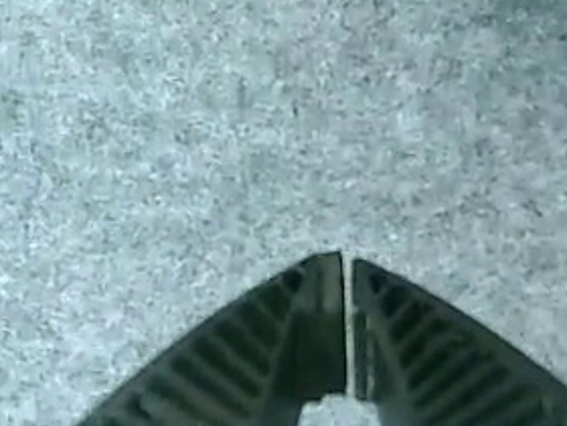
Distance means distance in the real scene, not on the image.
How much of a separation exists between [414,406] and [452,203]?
3.47 inches

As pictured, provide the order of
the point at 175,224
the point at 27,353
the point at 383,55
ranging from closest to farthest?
the point at 383,55 → the point at 175,224 → the point at 27,353

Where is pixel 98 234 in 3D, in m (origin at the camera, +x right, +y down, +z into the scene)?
(-0.040, 0.004, 0.210)

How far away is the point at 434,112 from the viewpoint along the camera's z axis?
0.593ft

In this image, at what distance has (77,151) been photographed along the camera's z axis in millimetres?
205

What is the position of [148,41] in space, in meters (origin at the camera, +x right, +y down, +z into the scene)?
(-0.028, -0.036, 0.192)

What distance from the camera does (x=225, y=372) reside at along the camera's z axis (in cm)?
11.0

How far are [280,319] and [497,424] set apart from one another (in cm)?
3.4

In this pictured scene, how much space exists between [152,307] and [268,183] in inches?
1.60

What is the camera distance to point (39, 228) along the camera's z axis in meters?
0.21

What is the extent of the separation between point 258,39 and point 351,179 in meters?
0.04

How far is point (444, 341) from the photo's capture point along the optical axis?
0.11 m

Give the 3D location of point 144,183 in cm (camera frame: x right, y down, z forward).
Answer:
(-3.0, -0.7, 20.3)

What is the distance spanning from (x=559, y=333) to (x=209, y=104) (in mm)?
87

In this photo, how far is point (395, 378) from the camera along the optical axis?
108 mm

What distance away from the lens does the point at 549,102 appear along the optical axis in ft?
0.57

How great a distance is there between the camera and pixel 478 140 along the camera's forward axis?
180 mm

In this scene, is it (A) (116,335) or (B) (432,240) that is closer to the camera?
(B) (432,240)

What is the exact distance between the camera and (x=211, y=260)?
204 mm

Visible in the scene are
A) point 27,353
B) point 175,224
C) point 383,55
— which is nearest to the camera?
point 383,55

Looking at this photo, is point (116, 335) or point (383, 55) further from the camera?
point (116, 335)
